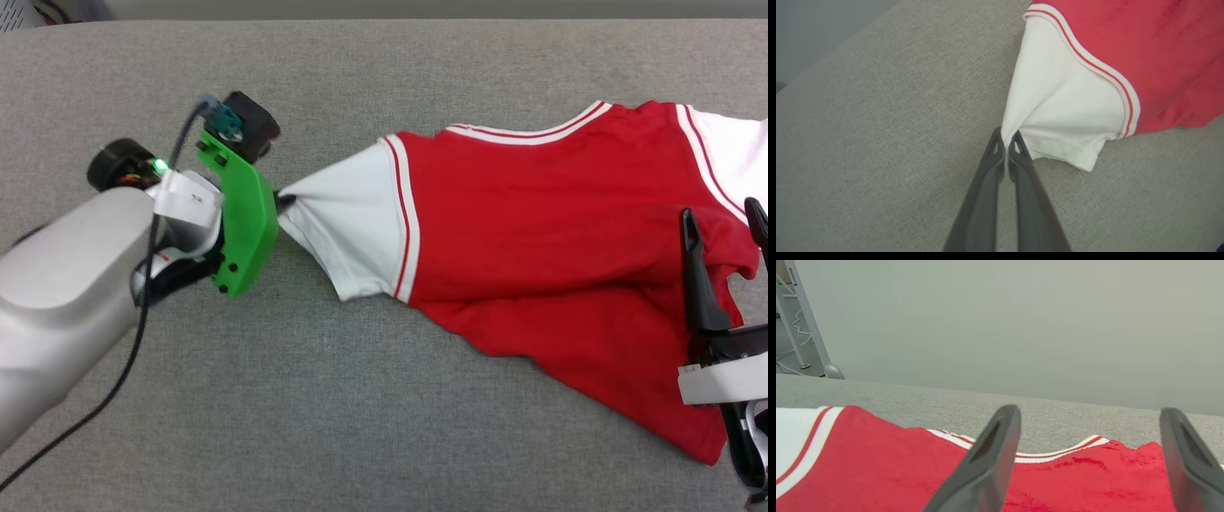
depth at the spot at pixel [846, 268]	71.7 cm.
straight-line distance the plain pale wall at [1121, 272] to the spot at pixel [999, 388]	32.1 cm.
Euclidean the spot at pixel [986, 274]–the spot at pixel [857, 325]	32.5 cm.
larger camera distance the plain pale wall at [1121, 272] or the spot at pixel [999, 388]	The spot at pixel [999, 388].
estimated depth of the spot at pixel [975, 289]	61.7 cm.
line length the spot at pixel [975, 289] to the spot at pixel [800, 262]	37.6 cm.
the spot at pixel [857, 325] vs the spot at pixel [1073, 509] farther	The spot at pixel [857, 325].
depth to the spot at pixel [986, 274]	59.4 cm.
